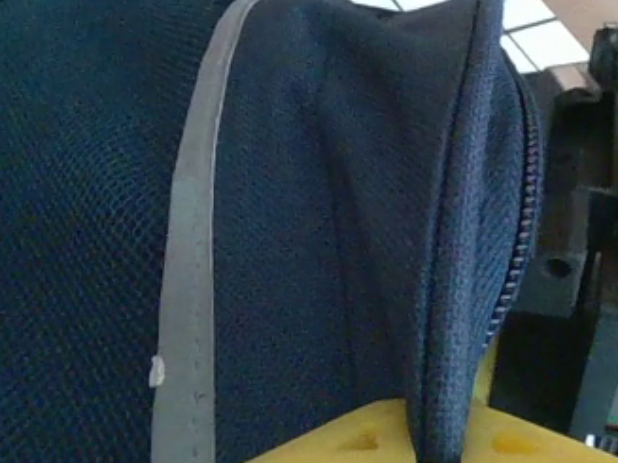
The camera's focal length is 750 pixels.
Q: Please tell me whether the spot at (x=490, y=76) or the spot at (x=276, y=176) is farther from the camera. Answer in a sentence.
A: The more distant is the spot at (x=276, y=176).
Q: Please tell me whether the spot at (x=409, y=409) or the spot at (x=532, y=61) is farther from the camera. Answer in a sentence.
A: The more distant is the spot at (x=532, y=61).
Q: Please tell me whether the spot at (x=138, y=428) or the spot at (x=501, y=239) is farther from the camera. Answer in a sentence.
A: The more distant is the spot at (x=138, y=428).
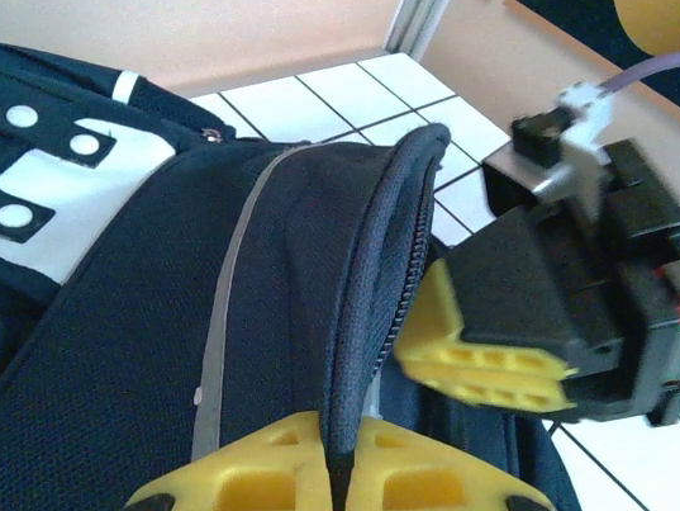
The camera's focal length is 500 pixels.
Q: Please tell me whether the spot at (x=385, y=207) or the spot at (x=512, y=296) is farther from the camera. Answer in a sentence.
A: The more distant is the spot at (x=512, y=296).
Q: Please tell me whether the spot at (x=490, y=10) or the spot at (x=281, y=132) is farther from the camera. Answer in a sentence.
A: The more distant is the spot at (x=490, y=10).
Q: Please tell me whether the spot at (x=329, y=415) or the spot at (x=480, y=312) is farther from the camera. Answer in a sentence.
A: The more distant is the spot at (x=480, y=312).
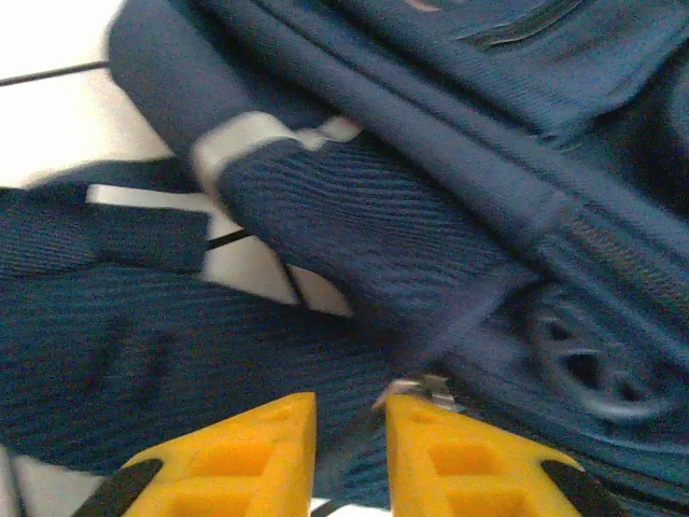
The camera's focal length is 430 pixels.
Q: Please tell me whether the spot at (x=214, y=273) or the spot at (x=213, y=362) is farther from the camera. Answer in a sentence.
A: The more distant is the spot at (x=214, y=273).
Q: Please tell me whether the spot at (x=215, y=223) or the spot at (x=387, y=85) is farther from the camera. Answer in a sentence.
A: The more distant is the spot at (x=215, y=223).
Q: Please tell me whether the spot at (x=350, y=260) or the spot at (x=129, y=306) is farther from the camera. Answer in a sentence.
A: The more distant is the spot at (x=129, y=306).
